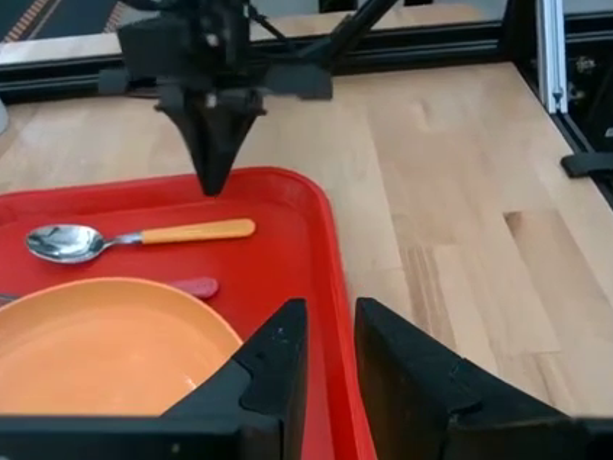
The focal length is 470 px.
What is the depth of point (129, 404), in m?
0.308
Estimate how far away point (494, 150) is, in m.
0.455
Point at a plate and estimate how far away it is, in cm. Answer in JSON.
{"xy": [102, 347], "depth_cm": 33.2}
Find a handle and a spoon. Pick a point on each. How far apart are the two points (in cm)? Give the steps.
Handle: pixel (220, 230), depth ≈ 40.1 cm
Spoon: pixel (63, 244), depth ≈ 40.4 cm
Offset in the image plane ≈ 13.8 cm
Depth offset = 40.4 − 40.1 = 0.3 cm
Distance = √(offset in the image plane² + depth offset²) = √(13.8² + 0.3²) = 13.8 cm
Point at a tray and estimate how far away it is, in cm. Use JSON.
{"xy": [278, 266], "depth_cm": 38.1}
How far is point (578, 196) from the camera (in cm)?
40.5
